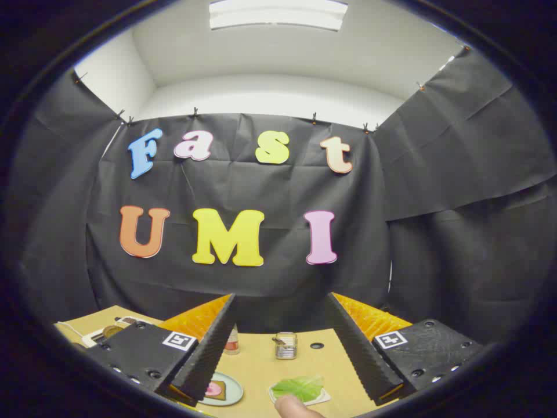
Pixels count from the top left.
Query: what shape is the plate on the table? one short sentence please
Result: the plate is round.
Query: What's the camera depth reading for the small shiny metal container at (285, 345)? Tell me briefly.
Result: Close to 18.6 inches.
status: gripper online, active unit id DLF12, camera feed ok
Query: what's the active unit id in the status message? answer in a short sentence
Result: the active unit id is DLF12.
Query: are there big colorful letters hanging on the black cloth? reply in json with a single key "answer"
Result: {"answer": "yes"}
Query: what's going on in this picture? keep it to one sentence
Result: a two-jawed gripper is held over a light wooden table with a plate, some greens and a few small items, in front of black cloth with colorful letters spelling "fast umi".
